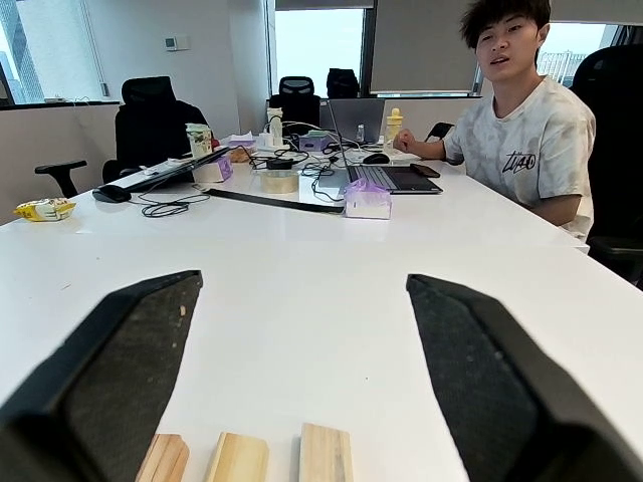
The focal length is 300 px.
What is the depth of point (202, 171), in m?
0.891
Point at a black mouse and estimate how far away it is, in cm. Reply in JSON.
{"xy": [111, 193], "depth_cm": 76.0}
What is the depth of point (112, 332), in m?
0.061
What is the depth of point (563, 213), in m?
0.747
